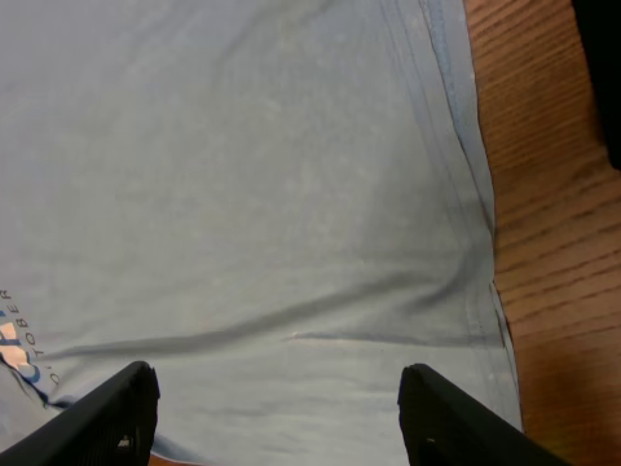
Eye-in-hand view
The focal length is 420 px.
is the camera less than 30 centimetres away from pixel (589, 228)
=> yes
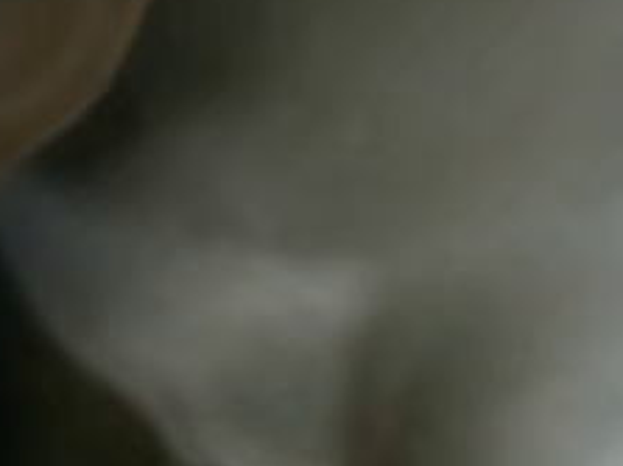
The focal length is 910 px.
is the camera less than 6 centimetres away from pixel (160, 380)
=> no
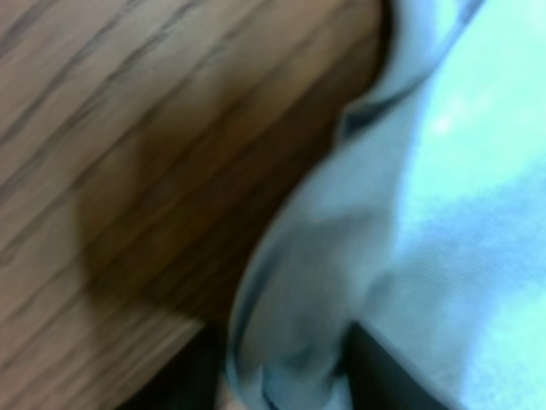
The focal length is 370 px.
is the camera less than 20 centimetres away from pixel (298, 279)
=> yes
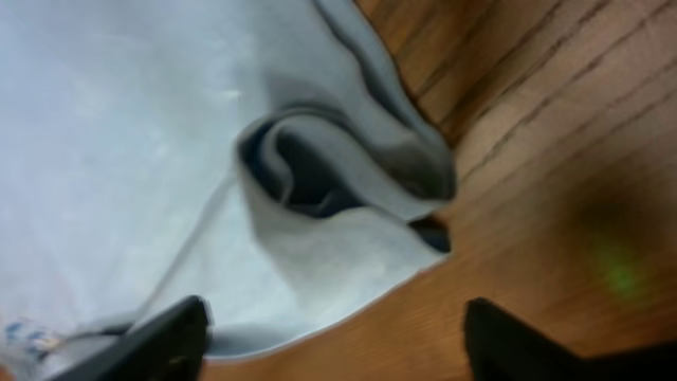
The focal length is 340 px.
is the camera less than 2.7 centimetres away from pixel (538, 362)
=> no
